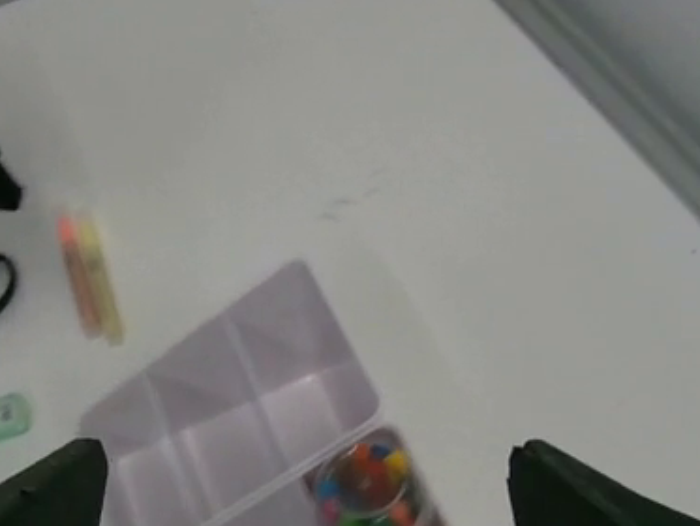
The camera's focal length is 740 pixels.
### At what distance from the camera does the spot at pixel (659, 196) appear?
about 55.8 centimetres

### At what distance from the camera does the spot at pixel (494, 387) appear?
about 47.7 centimetres

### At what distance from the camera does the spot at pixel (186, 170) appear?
about 57.7 centimetres

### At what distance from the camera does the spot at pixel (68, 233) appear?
about 54.4 centimetres

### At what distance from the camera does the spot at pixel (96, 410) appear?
about 39.6 centimetres

